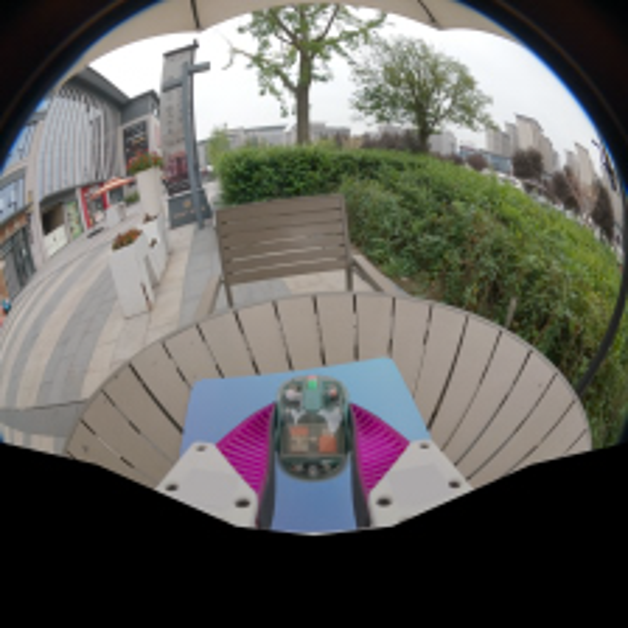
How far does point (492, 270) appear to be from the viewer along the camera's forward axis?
1.28m

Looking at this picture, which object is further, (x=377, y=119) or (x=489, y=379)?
(x=377, y=119)

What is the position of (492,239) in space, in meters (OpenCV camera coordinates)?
(1.202, -0.496, 1.276)

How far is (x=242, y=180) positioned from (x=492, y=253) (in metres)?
2.85

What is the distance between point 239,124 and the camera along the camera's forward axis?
366.8 centimetres

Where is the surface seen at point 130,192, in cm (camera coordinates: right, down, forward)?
(-586.7, -386.1, 534.0)

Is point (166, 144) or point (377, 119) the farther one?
point (377, 119)

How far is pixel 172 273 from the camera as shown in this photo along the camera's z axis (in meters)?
2.39

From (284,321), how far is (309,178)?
310.2 cm

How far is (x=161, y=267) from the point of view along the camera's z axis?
2407mm

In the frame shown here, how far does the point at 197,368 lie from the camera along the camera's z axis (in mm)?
314

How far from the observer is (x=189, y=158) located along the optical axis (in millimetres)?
3391

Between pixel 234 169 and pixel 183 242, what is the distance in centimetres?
141.2

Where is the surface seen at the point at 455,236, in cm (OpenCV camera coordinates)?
(107.0, -57.7, 157.3)

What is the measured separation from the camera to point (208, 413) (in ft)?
0.83

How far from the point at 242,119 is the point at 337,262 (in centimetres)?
487.2

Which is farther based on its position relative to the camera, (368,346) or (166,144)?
(166,144)

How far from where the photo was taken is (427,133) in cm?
410.6

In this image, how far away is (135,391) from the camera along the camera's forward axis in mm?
272

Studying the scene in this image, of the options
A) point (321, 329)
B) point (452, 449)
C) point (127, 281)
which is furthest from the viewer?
point (127, 281)

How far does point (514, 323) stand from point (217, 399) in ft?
5.25

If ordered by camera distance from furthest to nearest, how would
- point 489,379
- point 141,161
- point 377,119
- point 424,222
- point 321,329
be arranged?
1. point 377,119
2. point 141,161
3. point 424,222
4. point 321,329
5. point 489,379

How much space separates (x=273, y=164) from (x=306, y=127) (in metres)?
1.94
